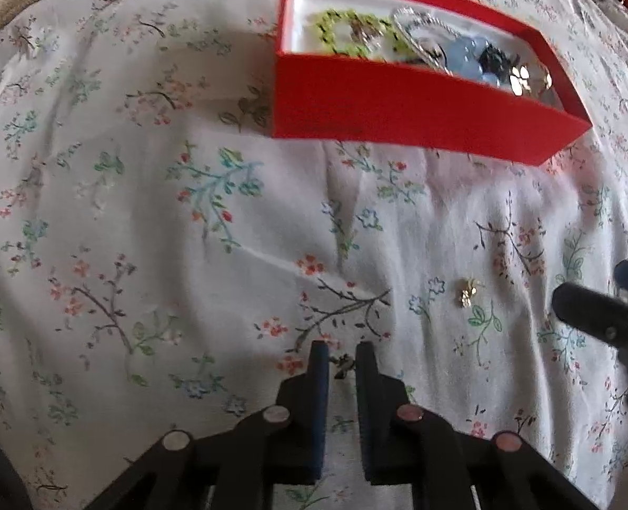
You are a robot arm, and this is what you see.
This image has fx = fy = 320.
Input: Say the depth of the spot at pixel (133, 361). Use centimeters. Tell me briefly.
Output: The z-distance from the camera to the spot at pixel (133, 361) is 12 cm.
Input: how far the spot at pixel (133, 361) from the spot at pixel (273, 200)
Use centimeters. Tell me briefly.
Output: The distance from the spot at pixel (133, 361) to the spot at pixel (273, 200) is 10 cm.
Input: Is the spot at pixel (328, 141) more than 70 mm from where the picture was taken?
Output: yep
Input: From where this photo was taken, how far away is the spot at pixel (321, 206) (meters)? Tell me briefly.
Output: The camera sees the spot at pixel (321, 206) at a depth of 0.15 m.
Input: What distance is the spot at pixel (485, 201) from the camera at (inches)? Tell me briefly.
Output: Along the camera's viewing axis, the spot at pixel (485, 201) is 6 in out.
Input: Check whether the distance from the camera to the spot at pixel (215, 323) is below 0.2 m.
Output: yep
